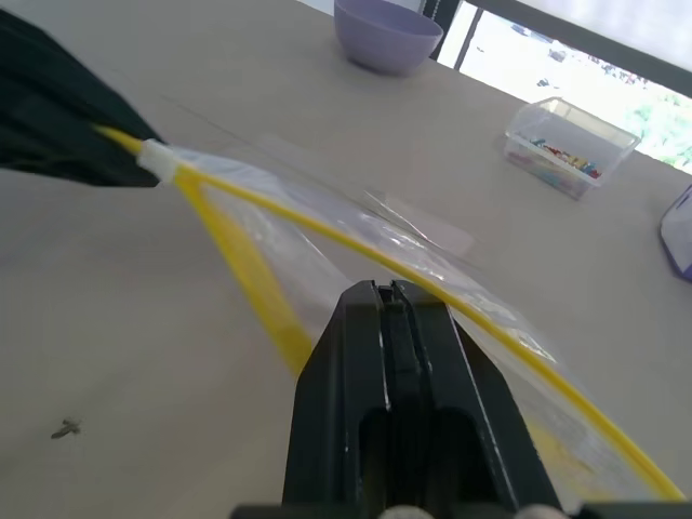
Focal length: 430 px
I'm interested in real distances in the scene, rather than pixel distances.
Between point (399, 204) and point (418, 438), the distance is 25 centimetres.
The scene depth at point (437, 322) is 7 centimetres.
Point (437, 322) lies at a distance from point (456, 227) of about 24 centimetres.
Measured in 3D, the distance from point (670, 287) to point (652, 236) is 8 centimetres.
